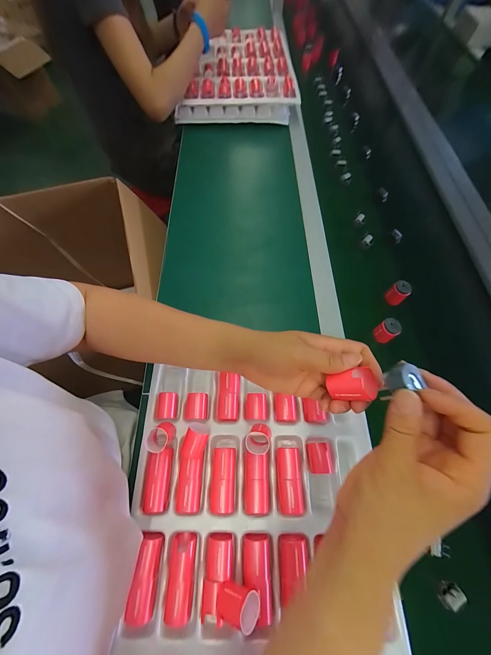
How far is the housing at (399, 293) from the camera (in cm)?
45.6
